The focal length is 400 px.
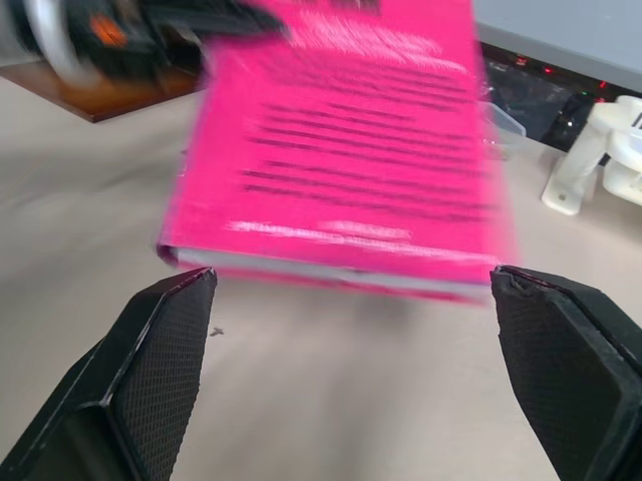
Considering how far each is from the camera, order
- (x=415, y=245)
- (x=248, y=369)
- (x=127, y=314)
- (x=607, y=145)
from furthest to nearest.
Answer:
(x=607, y=145) > (x=248, y=369) > (x=415, y=245) > (x=127, y=314)

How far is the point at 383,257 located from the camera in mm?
167

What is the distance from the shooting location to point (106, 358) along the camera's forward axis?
6.2 centimetres

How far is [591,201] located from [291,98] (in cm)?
49.4

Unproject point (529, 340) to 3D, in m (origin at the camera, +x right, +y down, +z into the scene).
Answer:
(0.045, 0.021, 0.082)

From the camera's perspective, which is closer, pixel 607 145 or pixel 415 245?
pixel 415 245

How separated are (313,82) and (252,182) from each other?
0.067 m

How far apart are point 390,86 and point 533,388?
16.8 centimetres

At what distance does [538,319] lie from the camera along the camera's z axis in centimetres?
7.9

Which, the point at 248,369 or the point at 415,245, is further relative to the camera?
the point at 248,369

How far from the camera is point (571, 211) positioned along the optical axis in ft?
1.587

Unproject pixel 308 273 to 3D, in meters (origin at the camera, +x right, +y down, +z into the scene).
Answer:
(-0.003, 0.014, 0.171)

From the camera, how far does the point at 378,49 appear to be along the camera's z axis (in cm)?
21.6

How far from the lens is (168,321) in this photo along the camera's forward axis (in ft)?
0.242

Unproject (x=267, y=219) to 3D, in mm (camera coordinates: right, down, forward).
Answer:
(-20, -8, 169)

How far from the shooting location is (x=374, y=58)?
213 mm

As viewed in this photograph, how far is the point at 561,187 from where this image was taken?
524mm

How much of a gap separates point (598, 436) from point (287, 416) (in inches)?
7.34

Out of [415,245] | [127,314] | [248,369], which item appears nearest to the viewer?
[127,314]

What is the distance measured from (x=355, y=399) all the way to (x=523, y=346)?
0.172 metres

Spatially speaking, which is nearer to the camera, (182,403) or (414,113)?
(182,403)

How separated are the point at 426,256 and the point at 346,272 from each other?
0.035 metres

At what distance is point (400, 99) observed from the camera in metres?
0.202
